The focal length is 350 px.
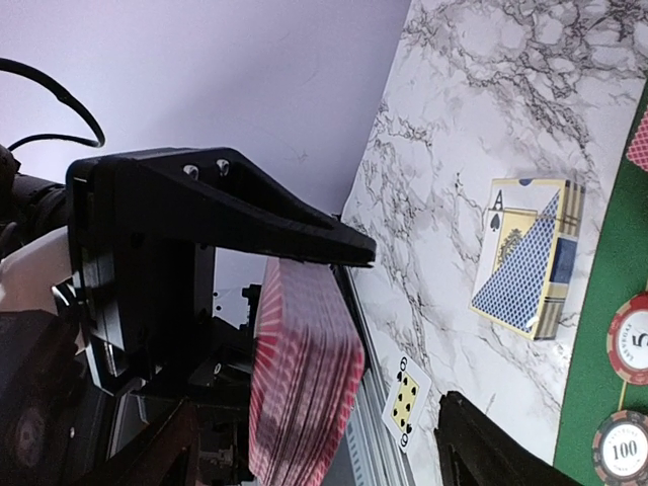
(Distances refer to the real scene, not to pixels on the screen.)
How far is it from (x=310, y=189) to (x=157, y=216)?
530 millimetres

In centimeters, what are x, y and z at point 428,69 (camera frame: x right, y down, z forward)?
(12.8, -19.3, 34.9)

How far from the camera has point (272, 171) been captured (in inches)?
23.10

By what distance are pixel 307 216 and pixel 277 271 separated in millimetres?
33

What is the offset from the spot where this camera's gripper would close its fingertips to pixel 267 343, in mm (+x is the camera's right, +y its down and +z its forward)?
(-13, -25, -7)

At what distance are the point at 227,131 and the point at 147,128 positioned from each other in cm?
13.5

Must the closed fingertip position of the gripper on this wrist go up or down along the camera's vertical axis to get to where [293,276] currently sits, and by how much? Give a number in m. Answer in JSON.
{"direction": "up", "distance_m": 0.042}

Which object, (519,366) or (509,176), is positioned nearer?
(519,366)

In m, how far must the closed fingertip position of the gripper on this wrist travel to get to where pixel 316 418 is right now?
0.025

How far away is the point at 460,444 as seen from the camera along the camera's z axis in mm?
77

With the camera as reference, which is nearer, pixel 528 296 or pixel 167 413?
pixel 167 413

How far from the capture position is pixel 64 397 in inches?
2.86

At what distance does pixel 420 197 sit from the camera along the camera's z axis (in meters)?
0.345

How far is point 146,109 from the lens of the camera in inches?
19.10

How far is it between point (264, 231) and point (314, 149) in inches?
19.51

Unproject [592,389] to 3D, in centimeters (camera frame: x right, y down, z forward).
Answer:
(14.3, 7.7, 12.9)

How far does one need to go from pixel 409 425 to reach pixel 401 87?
1.297 feet

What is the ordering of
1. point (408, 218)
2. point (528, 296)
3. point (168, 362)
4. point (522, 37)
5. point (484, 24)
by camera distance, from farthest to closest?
point (408, 218) > point (484, 24) > point (522, 37) > point (528, 296) > point (168, 362)

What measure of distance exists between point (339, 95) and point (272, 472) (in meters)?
0.525

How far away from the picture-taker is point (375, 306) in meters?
0.419

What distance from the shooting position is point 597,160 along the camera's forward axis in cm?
14.8

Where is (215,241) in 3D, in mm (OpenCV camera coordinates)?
(-29, 0, 97)

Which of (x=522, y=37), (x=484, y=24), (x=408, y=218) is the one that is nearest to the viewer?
(x=522, y=37)

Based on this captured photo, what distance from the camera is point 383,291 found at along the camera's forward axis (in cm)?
40.2

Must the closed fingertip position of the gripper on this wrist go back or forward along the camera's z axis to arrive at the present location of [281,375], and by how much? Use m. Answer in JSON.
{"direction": "back", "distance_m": 0.022}

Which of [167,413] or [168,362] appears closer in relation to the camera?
[167,413]

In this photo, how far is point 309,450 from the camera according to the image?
0.075m
